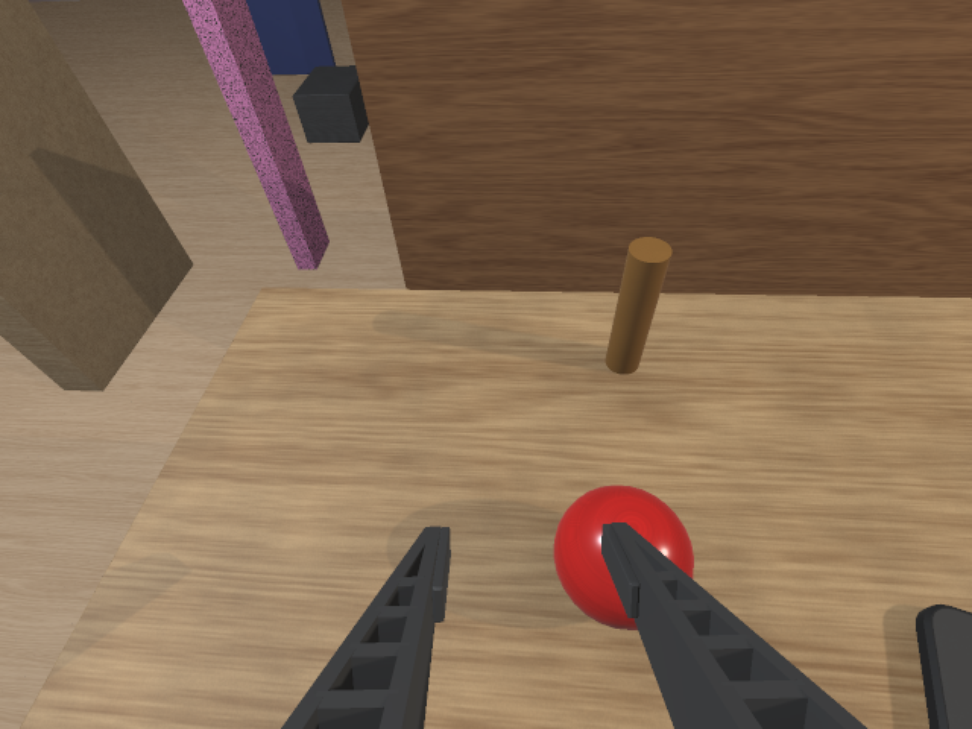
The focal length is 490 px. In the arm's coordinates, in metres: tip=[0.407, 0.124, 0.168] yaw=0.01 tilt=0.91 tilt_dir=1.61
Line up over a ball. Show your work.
Ball: at (585, 547)
Where the gripper would land, going straight down: (522, 627)
Offset right in the picture ≈ 0.022 m
Offset up in the picture ≈ 0.015 m
Picture right, in the arm's axes = (cos(yaw), sin(yaw)) = (cos(0.01), sin(0.01)) = (1.000, 0.010)
Picture up, in the arm's axes = (-sin(yaw), cos(yaw)) = (-0.010, 1.000)
Move = offset right × picture right + offset up × picture up = 0.022 × (1.000, 0.010) + 0.015 × (-0.010, 1.000) = (0.022, 0.015) m
New position = tip + move = (0.407, 0.124) + (0.022, 0.015) = (0.429, 0.139) m
Distance to move = √(0.022² + 0.015²) = 0.027 m
Already lined up (within 0.02 m)? 0.027 ≥ 0.02, so no
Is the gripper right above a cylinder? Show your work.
Cylinder: at (637, 302)
Where the gripper would land, going straight down: (522, 627)
Offset right in the picture ≈ 0.062 m
Offset up in the picture ≈ 0.126 m
Picture right, in the arm's axes = (cos(yaw), sin(yaw)) = (cos(0.01), sin(0.01)) = (1.000, 0.010)
Picture up, in the arm's axes = (-sin(yaw), cos(yaw)) = (-0.010, 1.000)
Move = offset right × picture right + offset up × picture up = 0.062 × (1.000, 0.010) + 0.126 × (-0.010, 1.000) = (0.061, 0.127) m
New position = tip + move = (0.407, 0.124) + (0.061, 0.127) = (0.468, 0.251) m
Distance to move = √(0.061² + 0.127²) = 0.141 m
Lined up (within 0.02 m)? 0.141 ≥ 0.02, so no
